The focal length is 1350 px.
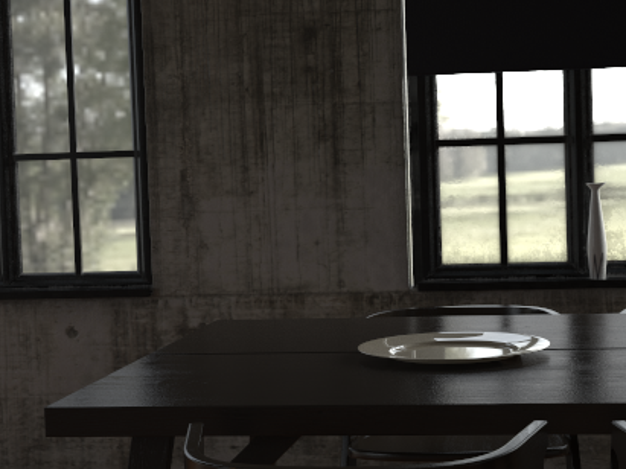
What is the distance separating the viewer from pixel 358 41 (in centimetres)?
578

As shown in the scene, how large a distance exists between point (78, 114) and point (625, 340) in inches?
123

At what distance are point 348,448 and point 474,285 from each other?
1.47 metres

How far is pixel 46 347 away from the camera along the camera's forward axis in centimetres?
611

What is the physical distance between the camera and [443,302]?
19.0ft

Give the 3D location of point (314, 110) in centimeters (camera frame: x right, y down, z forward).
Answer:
(1, -54, 583)

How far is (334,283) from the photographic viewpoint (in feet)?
19.2

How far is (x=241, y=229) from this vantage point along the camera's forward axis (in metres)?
5.92

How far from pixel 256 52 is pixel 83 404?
2.97m

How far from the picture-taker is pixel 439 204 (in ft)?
19.2

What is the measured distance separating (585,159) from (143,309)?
204 centimetres

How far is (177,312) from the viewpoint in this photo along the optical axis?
5992mm

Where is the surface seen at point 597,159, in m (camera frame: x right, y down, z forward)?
(1.22, -0.32, 5.73)

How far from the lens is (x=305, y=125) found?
230 inches

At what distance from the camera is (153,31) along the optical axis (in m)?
5.93

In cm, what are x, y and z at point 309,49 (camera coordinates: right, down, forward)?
(-1, -80, 582)

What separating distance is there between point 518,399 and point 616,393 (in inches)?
8.9
